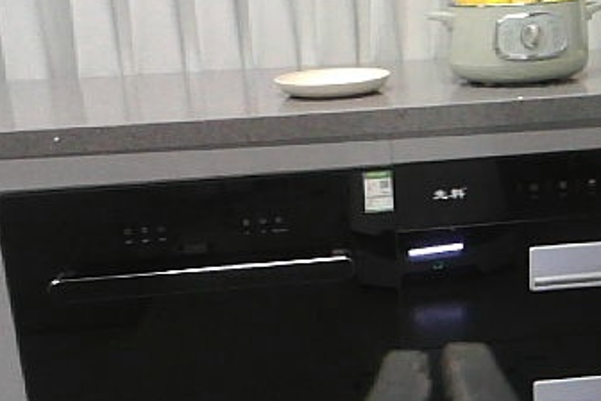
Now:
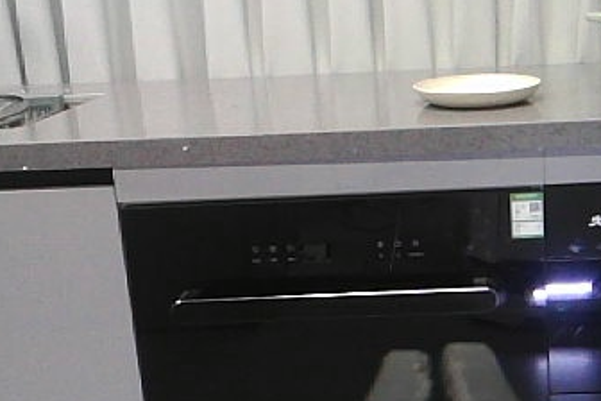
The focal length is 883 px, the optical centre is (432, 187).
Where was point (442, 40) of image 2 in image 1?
[306, 34]
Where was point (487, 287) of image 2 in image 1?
[345, 256]
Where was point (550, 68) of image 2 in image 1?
[404, 62]
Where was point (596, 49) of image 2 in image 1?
[442, 43]
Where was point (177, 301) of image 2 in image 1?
[54, 282]
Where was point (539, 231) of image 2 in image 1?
[389, 205]
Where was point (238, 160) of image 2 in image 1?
[109, 148]
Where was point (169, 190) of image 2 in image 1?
[42, 178]
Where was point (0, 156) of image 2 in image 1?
out of view
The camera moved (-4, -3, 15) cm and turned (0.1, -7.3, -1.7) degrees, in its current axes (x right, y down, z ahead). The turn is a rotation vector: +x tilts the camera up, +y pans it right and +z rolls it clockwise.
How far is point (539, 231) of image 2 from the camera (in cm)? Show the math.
Same point in image 1: (389, 205)
Lens distortion: small
Corrected for the turn = (389, 205) rotated by (-0.1, 7.3, 1.7) degrees = (501, 207)
Disparity in x = 501 - 539 = -38 px
Pixels from centre = 501 - 432 = 69 px
Depth = (focal length * move right - pixels from centre * move ahead) / disparity = (883 * (-4) - 69 * 15) / (-38) = (-3532 - 1035) / (-38) = -4567 / (-38) = 120.2 cm
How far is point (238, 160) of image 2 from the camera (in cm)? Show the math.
Same point in image 1: (109, 148)
Lens distortion: small
Corrected for the turn = (109, 148) rotated by (-0.1, 7.3, 1.7) degrees = (233, 143)
Disparity in y = 143 - 160 = -17 px
Pixels from centre = 143 - 187 = -44 px
Depth = (focal length * move down - pixels from centre * move ahead) / disparity = (883 * (-3) - (-44) * 15) / (-17) = (-2649 - (-660)) / (-17) = -1989 / (-17) = 117.0 cm
